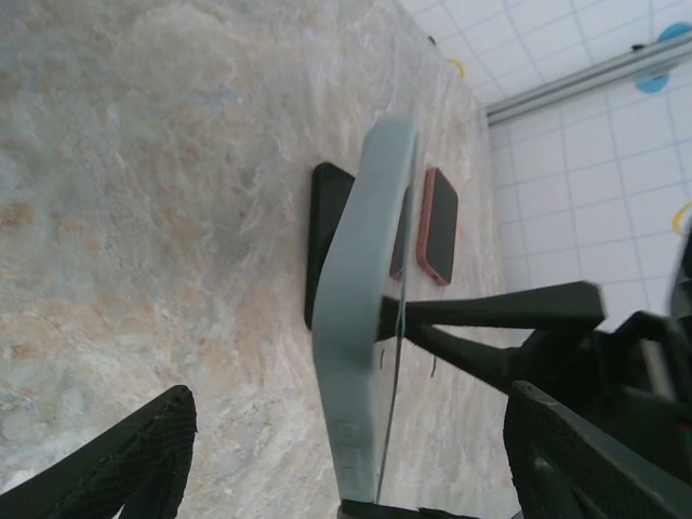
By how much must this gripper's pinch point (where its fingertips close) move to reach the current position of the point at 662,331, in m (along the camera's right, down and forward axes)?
(0.112, -0.008, 0.054)

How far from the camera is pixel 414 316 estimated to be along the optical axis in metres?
0.17

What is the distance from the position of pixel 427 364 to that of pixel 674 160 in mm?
559

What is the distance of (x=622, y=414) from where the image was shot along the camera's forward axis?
13.1 centimetres

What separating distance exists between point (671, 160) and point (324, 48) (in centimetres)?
61.2

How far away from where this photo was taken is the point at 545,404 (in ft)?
0.26

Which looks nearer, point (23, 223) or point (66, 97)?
point (23, 223)

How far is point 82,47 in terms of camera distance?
0.23 m

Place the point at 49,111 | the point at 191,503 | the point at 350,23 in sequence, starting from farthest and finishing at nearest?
the point at 350,23 → the point at 191,503 → the point at 49,111

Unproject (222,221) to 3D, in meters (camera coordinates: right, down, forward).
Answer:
(-0.083, -0.027, 0.288)

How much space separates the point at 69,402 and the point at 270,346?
0.13 meters

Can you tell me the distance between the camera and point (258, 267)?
30.6cm

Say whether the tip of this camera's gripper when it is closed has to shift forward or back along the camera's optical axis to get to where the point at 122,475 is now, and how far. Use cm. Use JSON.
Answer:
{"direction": "back", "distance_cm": 2.9}

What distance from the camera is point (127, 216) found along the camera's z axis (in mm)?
236

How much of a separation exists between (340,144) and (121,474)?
1.239ft

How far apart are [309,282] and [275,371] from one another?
0.08 meters

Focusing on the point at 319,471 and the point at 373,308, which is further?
the point at 319,471

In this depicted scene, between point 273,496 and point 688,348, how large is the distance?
0.829 ft

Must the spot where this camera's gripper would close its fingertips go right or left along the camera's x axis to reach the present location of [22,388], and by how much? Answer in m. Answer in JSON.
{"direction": "left", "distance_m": 0.145}

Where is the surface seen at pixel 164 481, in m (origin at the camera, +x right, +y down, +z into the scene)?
(-0.036, 0.043, 0.083)

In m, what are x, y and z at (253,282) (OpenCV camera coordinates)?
(-0.065, 0.015, 0.301)

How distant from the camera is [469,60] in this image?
0.73 m

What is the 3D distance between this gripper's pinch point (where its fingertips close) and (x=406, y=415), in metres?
0.36

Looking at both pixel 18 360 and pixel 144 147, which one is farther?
pixel 144 147

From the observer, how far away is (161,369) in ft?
0.78

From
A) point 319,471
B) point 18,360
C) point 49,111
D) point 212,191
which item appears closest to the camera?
point 18,360

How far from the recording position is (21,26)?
0.21m
